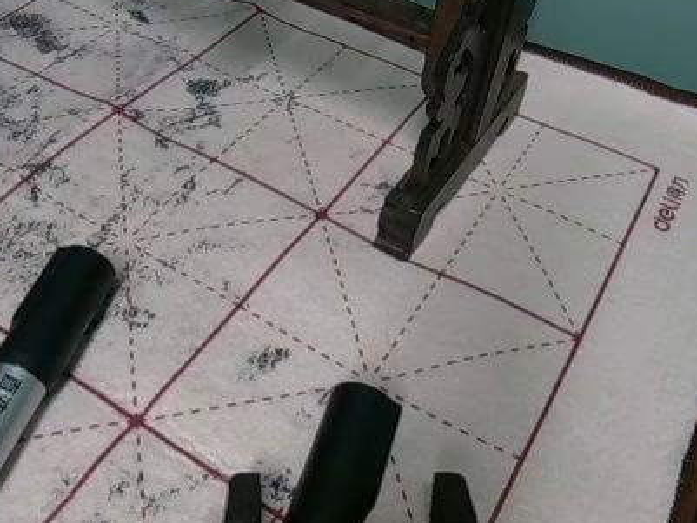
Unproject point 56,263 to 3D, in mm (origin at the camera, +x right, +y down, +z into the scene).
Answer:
(-91, 1, 209)

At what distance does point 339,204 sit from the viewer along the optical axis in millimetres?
257

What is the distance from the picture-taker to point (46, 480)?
181mm

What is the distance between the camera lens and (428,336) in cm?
22.1

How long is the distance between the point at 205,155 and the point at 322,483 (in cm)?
14.7

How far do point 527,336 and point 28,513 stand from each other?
15.7 centimetres

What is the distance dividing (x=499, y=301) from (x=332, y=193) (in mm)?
74

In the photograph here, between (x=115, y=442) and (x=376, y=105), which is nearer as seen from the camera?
(x=115, y=442)

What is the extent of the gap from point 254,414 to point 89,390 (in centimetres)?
5.0

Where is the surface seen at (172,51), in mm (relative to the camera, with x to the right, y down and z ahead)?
(-80, -96, 312)

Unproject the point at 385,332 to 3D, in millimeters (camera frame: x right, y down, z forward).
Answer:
(12, 23, 221)

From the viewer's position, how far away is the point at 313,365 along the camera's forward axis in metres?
0.211

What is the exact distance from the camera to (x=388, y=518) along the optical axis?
182 mm

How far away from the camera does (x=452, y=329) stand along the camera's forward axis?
223 millimetres

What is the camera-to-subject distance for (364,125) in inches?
11.32

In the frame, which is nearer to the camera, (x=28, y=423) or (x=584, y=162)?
(x=28, y=423)

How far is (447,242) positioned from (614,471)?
0.308ft

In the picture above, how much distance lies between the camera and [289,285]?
0.230 m

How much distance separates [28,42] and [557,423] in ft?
0.912

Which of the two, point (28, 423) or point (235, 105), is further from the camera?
point (235, 105)

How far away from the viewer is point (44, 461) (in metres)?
0.185
